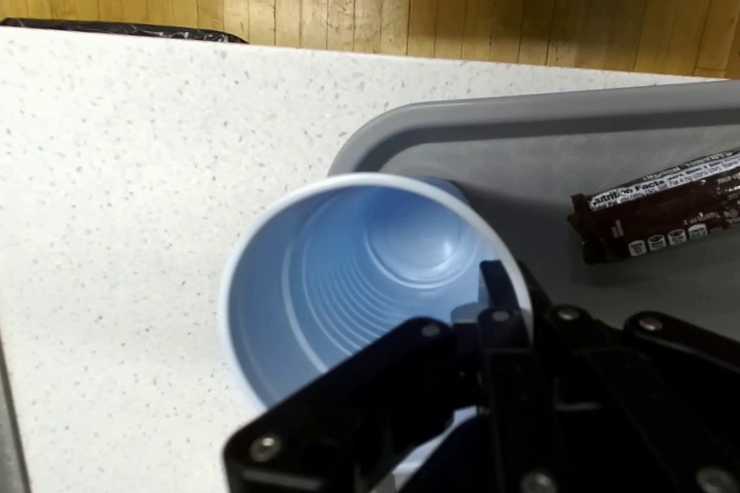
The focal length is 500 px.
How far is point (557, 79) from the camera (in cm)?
23.8
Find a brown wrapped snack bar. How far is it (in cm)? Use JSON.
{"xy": [710, 199], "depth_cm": 22.0}
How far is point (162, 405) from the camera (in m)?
0.328
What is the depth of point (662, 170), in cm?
23.9
